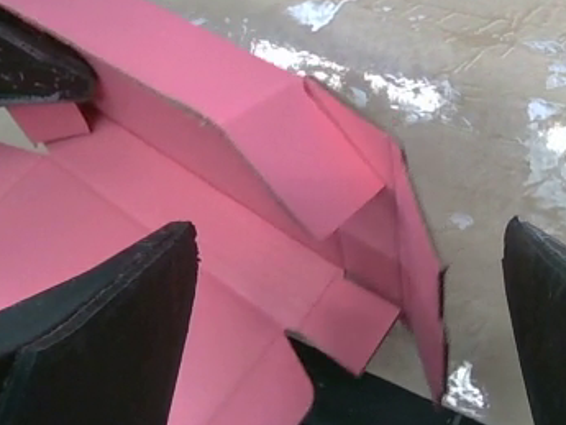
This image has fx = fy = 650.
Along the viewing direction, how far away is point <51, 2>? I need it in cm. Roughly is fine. Point <51, 2> has a depth from the camera of 15 cm.
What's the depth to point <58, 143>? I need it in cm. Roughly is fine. Relative to the camera, point <58, 143> sits at a depth of 24 cm.
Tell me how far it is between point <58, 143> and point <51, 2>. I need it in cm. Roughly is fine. The segment joining point <58, 143> and point <51, 2> has a length of 10 cm.
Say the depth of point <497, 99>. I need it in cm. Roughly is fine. The distance between the lens and point <497, 99> is 25 cm.
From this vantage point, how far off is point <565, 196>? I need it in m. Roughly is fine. The depth of point <565, 196> is 0.24 m.
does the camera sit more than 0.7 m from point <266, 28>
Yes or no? No.
